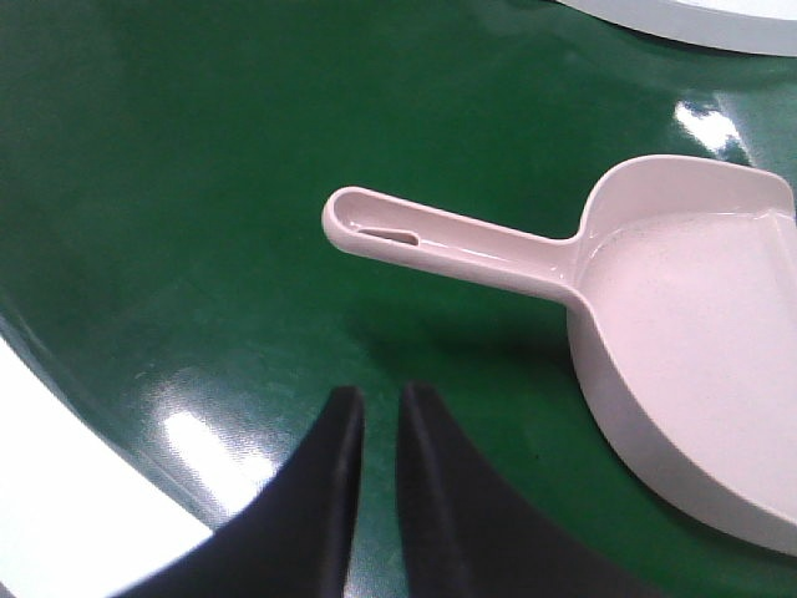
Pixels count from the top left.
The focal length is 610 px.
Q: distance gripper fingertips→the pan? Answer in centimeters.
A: 29.9 cm away.
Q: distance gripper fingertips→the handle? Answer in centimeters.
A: 16.3 cm away.
